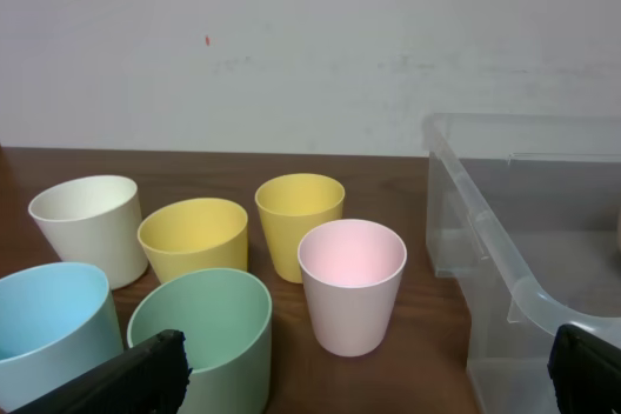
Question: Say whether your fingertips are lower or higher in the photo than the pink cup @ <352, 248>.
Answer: Lower

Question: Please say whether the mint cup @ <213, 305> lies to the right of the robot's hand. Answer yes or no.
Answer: No

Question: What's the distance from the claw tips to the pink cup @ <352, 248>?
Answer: 20.9cm

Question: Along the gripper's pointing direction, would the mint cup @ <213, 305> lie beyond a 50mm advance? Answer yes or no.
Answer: Yes

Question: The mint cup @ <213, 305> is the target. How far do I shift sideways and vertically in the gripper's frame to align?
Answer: Left: 9.7cm / down: 9.4cm

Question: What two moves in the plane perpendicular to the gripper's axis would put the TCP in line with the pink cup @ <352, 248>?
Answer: Left: 0.7cm / down: 8.7cm

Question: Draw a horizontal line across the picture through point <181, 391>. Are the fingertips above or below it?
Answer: Above

